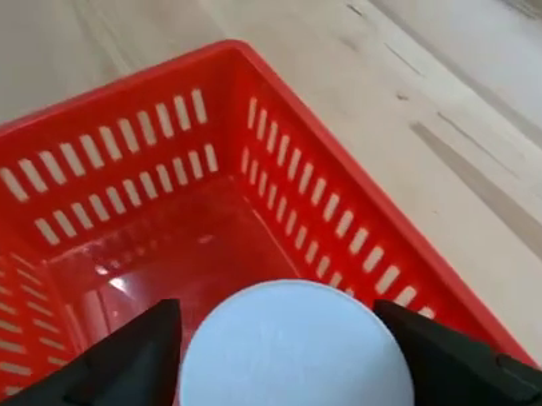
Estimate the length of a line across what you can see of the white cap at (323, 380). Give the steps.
Real span ≈ 4.4 cm
Edges: (180, 380), (410, 380)
Span in the image = 410 − 180 = 230 px
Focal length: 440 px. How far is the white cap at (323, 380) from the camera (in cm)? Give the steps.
Distance = focal length × real span ÷ span in the image = 440 × 4.4 ÷ 230 = 8.4 cm
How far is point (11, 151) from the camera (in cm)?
13.7
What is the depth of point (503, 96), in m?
0.213
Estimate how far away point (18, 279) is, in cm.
14.2
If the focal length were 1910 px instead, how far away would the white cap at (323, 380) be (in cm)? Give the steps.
Distance = focal length × real span ÷ span in the image = 1910 × 4.4 ÷ 230 = 36.5 cm
